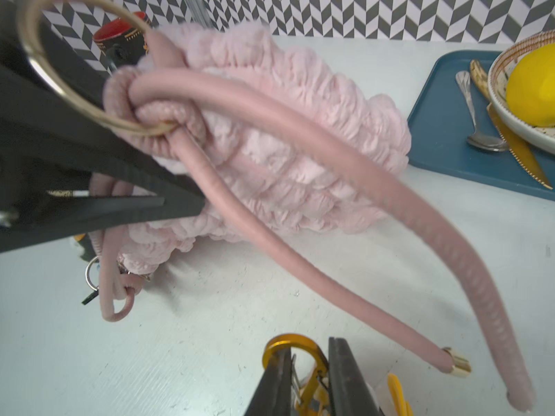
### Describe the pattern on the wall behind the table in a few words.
Black, white and grey geometric zigzags

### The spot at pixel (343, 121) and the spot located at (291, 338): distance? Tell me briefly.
Roughly 8.7 cm in a straight line.

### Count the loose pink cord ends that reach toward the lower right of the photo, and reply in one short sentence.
Two loose pink cord ends reach toward the lower right.

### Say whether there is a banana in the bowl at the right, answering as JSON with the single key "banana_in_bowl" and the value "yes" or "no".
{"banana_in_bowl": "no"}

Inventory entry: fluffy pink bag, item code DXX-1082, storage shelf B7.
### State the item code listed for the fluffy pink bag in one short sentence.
The item code is DXX-1082.

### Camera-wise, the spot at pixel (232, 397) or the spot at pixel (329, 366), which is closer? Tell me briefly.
The spot at pixel (329, 366), it seems.

